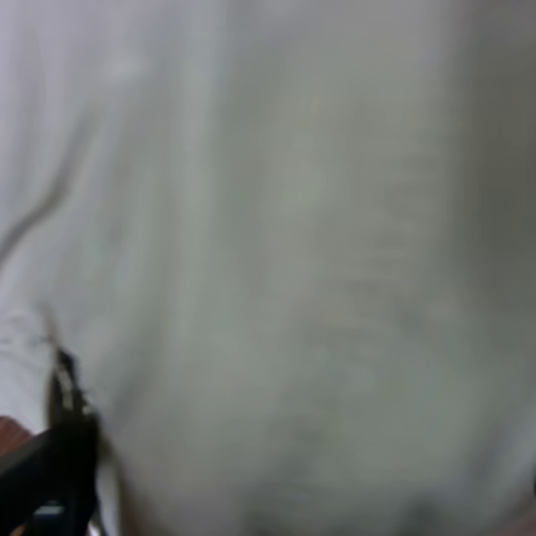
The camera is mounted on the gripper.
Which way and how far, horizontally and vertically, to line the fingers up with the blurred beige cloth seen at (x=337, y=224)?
6 mm to the right, 17 mm up
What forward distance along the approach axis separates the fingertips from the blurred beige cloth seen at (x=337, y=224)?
about 79 mm
